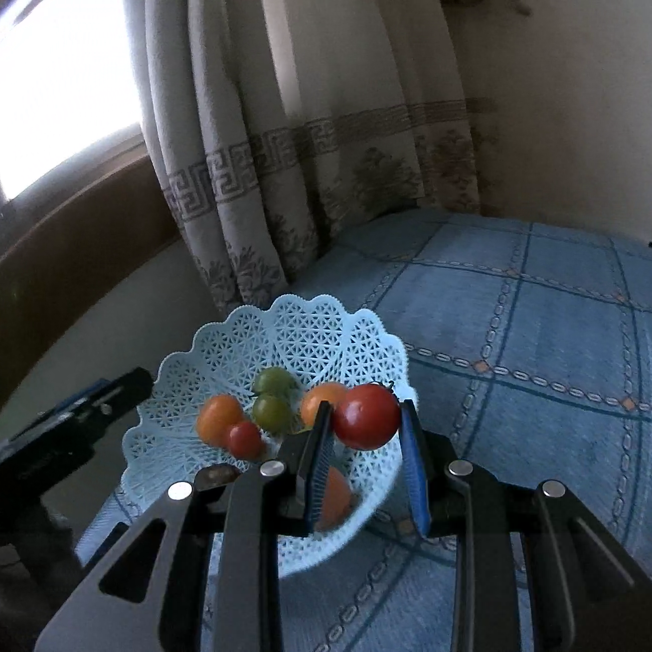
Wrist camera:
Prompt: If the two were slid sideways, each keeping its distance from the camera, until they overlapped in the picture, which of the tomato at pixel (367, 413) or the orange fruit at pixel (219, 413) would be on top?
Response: the tomato

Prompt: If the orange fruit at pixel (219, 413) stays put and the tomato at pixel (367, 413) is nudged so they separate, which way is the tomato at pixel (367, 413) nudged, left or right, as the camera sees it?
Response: right

